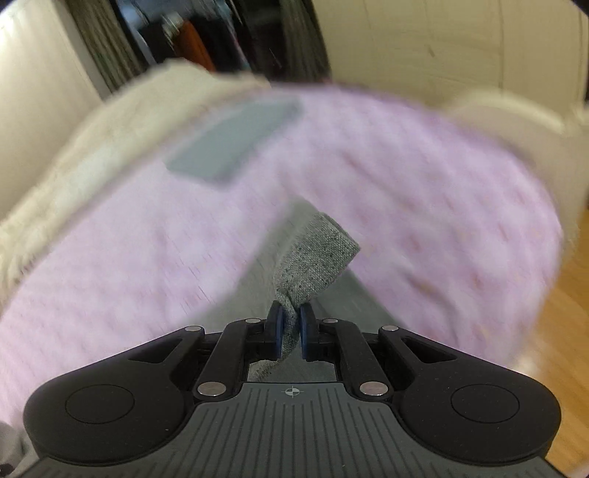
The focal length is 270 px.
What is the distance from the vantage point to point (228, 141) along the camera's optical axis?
22.80 inches

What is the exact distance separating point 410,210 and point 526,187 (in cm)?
18.6

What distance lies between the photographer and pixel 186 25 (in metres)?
1.699

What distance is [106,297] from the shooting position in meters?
0.393

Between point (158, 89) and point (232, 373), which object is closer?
point (232, 373)

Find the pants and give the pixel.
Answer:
[316, 253]

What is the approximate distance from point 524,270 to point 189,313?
0.385 metres

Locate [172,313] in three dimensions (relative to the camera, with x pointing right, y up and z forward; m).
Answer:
(-0.147, -0.077, 0.326)

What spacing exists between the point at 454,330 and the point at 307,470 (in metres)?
0.233

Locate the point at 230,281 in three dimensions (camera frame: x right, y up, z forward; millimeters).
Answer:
(-70, -35, 329)

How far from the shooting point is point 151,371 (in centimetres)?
6.2

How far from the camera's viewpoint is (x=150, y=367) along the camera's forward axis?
63 mm

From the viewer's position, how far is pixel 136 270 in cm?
40.9

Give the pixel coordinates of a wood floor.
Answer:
(552, 331)

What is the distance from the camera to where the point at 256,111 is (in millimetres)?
644

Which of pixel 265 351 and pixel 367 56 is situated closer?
pixel 265 351

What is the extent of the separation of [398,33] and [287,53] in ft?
3.228

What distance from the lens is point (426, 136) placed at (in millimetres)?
385

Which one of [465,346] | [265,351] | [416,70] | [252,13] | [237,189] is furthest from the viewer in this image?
[252,13]
